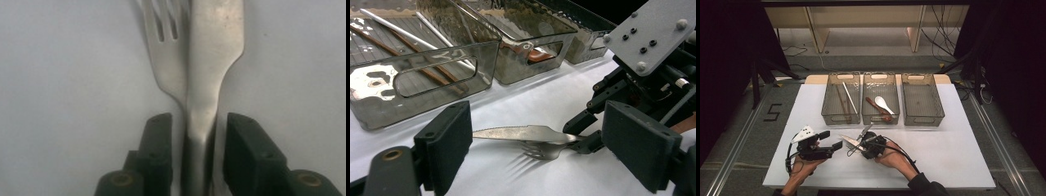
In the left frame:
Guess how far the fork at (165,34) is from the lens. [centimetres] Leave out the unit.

12.2

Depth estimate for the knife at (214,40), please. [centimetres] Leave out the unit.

10.5

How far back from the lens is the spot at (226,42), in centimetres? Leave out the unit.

10.4

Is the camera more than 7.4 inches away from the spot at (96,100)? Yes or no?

no

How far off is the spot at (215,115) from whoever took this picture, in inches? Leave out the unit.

3.9

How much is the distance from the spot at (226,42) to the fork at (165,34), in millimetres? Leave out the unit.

30

